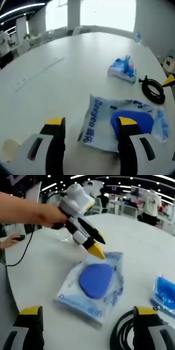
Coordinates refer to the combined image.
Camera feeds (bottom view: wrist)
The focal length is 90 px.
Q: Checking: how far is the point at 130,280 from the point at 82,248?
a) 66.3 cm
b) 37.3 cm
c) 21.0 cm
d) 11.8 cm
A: c
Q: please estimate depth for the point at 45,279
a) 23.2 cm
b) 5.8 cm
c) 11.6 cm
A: a
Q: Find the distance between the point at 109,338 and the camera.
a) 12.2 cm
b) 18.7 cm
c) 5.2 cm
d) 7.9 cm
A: a
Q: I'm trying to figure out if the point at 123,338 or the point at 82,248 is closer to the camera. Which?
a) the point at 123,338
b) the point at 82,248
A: a
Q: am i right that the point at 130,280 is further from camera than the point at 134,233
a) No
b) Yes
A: a
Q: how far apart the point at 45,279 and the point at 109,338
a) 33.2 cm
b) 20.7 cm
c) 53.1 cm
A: b
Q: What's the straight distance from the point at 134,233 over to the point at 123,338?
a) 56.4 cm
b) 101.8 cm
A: a
